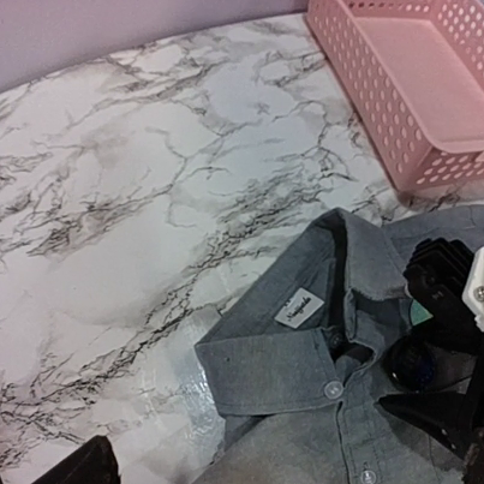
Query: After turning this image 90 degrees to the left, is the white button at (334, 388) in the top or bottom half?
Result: Top.
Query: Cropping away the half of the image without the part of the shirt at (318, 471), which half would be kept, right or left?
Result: Right.
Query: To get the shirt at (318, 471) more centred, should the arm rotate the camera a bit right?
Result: Yes.
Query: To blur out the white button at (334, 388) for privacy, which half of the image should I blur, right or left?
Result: Right.
